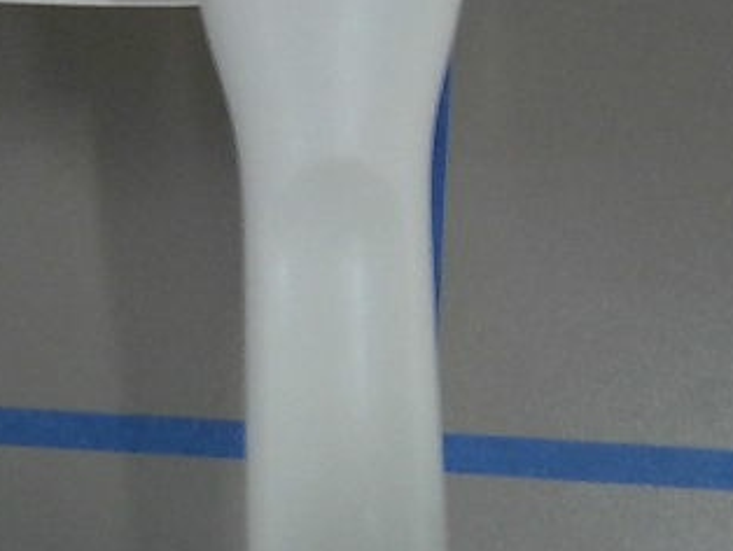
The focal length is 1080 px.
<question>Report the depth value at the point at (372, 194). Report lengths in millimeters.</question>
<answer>129 millimeters</answer>
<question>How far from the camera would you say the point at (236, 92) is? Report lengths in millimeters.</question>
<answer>131 millimeters</answer>
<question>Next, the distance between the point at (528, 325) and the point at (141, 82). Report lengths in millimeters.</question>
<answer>104 millimeters</answer>
